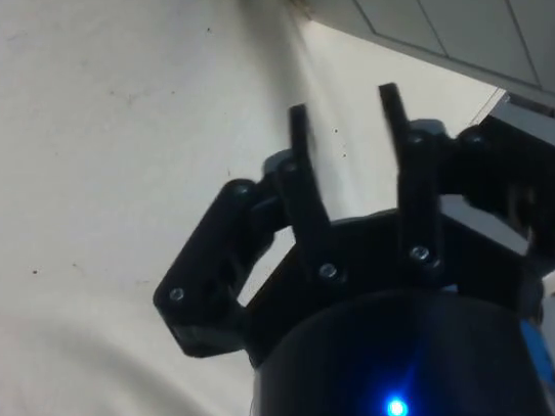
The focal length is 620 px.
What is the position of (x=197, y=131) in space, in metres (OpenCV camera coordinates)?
(-0.073, -0.070, 0.563)

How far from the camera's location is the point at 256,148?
0.608m

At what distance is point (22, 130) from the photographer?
1.559 feet

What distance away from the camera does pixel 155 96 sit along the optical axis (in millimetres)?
525

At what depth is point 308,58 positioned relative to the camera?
598mm

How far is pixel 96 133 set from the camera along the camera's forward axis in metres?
0.510

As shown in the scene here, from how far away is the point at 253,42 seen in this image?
55.7cm

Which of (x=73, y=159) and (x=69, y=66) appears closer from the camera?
(x=69, y=66)

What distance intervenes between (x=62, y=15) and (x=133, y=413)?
0.411 metres

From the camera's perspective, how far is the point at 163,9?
0.499 metres

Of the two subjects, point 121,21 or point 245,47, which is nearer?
point 121,21

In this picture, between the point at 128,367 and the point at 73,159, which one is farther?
the point at 128,367

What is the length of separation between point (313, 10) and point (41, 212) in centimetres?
29.4

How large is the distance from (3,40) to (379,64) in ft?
1.198

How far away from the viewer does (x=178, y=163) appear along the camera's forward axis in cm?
56.5

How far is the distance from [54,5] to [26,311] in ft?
0.849

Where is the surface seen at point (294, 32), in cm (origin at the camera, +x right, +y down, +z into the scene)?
(1.6, -16.2, 57.6)
